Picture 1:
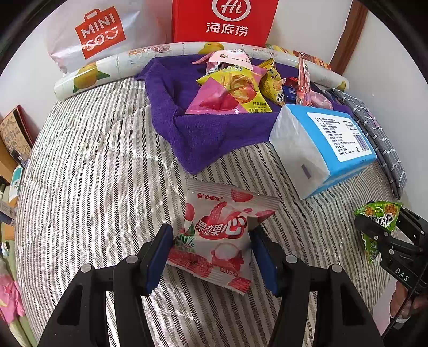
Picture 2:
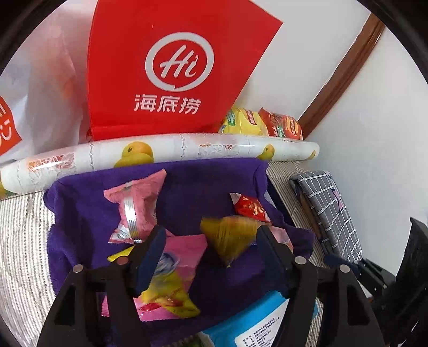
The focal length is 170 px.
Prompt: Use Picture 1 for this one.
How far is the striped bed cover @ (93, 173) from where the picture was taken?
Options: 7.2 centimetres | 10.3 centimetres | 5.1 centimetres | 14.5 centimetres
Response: 14.5 centimetres

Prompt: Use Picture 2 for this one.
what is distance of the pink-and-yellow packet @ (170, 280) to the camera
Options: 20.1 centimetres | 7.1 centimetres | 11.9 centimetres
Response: 11.9 centimetres

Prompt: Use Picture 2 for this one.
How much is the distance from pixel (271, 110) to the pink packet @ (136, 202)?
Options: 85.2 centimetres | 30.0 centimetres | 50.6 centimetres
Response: 50.6 centimetres

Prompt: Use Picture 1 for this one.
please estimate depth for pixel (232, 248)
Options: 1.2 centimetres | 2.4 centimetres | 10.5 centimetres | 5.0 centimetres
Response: 10.5 centimetres

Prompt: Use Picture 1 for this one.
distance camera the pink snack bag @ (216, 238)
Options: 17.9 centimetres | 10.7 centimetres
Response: 10.7 centimetres

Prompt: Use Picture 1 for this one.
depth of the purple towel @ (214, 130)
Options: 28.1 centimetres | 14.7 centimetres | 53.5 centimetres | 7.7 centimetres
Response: 14.7 centimetres

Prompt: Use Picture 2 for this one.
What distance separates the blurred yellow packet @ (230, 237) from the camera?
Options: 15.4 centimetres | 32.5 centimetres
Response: 15.4 centimetres

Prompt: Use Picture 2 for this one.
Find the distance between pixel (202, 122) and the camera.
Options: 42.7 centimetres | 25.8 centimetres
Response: 25.8 centimetres

